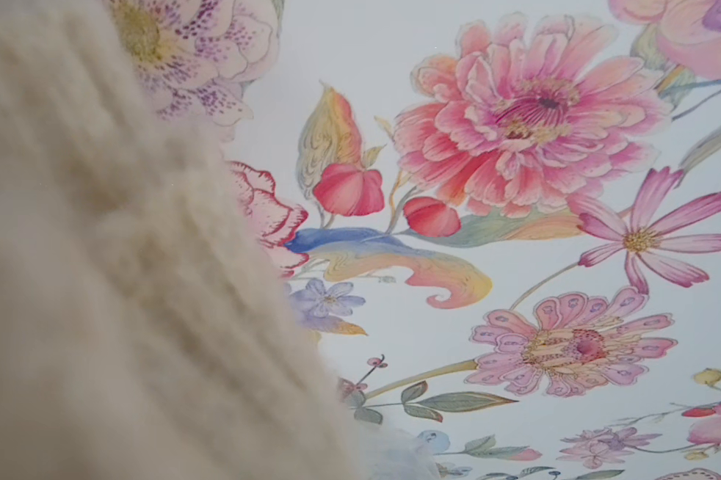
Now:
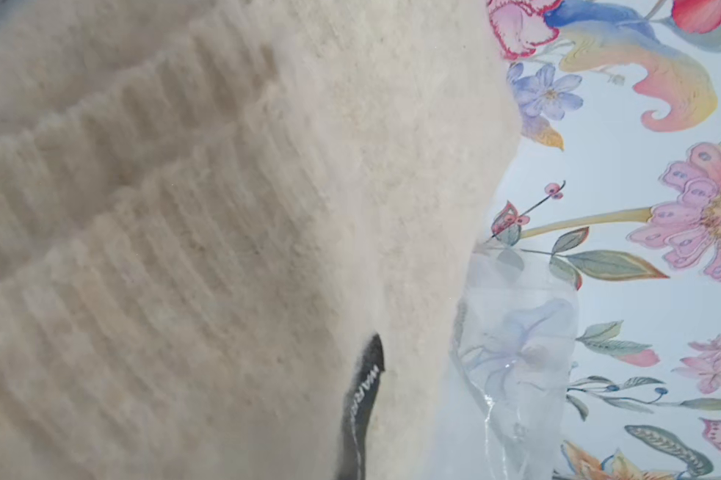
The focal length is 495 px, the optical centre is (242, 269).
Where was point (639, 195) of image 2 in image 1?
[457, 353]
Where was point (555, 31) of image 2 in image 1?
[304, 255]
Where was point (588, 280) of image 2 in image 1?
[447, 414]
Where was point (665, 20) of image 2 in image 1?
[406, 232]
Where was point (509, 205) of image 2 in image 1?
[342, 380]
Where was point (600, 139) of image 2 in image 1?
[398, 322]
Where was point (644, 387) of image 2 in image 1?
[538, 473]
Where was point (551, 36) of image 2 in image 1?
[302, 259]
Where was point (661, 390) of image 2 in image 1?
[554, 473]
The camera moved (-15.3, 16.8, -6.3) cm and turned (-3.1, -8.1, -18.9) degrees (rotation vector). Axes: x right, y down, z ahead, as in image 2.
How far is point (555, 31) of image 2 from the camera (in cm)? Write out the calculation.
In image 1: (304, 255)
Lens distortion: small, but non-square pixels can throw off triangulation
Depth by eye ≈ 38.5 cm
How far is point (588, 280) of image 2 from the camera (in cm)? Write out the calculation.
In image 1: (447, 414)
Lens distortion: small, but non-square pixels can throw off triangulation
Depth by eye ≈ 53.4 cm
